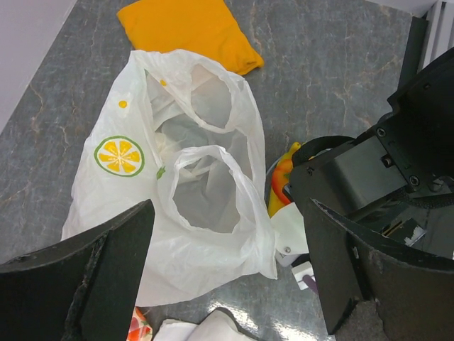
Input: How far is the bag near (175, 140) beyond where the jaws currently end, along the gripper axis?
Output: approximately 11.4 inches
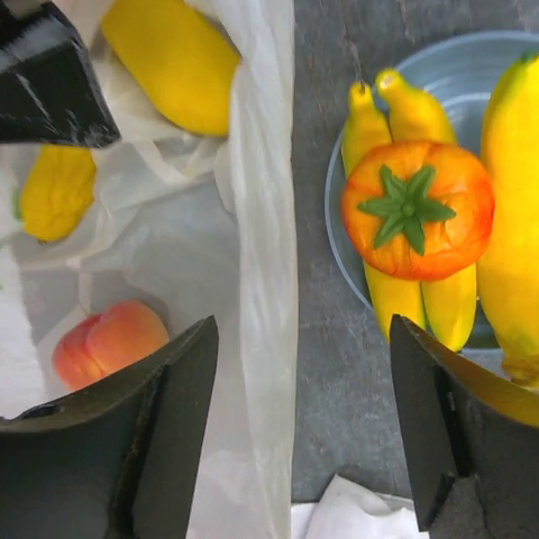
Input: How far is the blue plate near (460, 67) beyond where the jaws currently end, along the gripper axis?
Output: approximately 7.5 inches
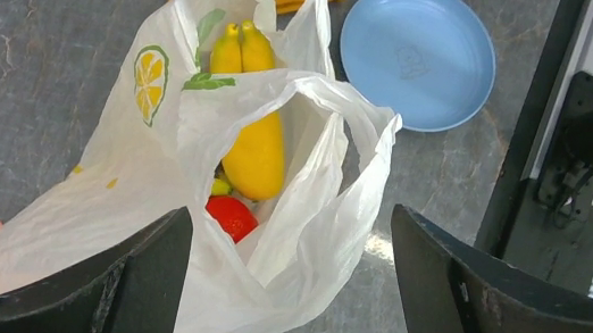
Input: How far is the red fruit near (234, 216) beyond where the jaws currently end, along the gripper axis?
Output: approximately 5.7 inches
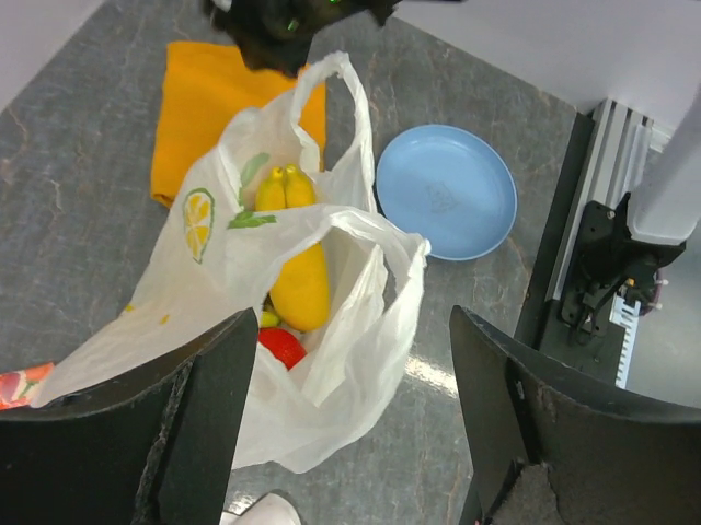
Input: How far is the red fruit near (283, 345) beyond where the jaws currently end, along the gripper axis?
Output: approximately 5.1 inches
